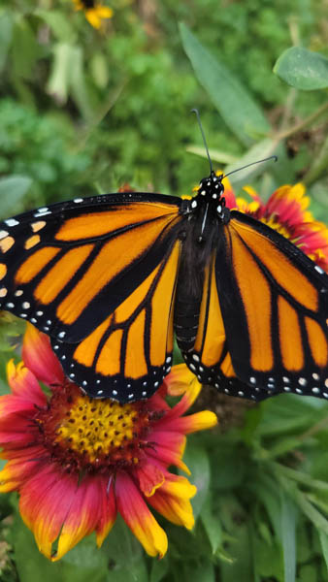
Operator: Which lies at a shorter distance from the camera: the flower petal at (47, 505) or the background leaf at (225, 91)?
Robot: The flower petal.
Operator: What's the distance from my viewpoint to the flower center disc at (93, 430) (mm)?
Robot: Around 177 millimeters.
Operator: What's the spatial distance between the background leaf at (225, 91) and the flower center disc at (93, 430) (mm)?
Robot: Around 116 millimeters.
Operator: Find the distance between the flower petal at (47, 505) and pixel (63, 346). (in mm)
Robot: Around 33 millimeters.
